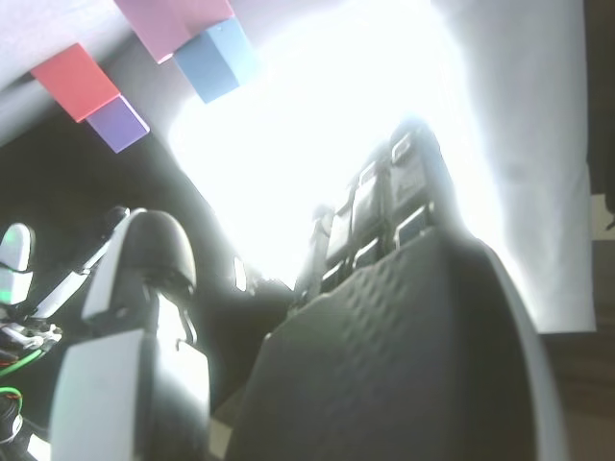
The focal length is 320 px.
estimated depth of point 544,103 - 37.6 cm.
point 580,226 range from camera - 47.2 cm.
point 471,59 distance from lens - 36.6 cm.
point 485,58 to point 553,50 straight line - 6.8 cm.
